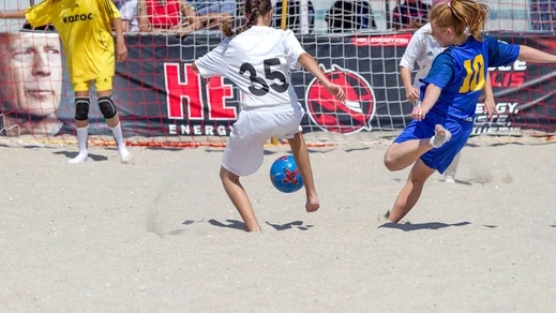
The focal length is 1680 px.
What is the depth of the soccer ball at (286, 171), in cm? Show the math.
Edges: (279, 157), (293, 192)
Physical size ≈ 24.2 cm
Size in pixels = √((293 - 279)² + (192 - 157)²) = 38 px
Distance = focal length × physical size / size in pixels = 1680 × 24.2 / 38 = 1069.9 cm
